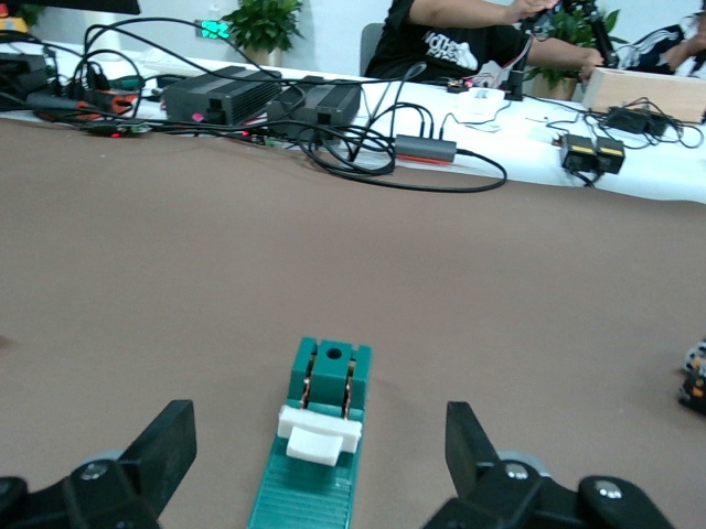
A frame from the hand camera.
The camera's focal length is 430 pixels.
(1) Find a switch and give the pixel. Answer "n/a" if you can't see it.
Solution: (319, 452)
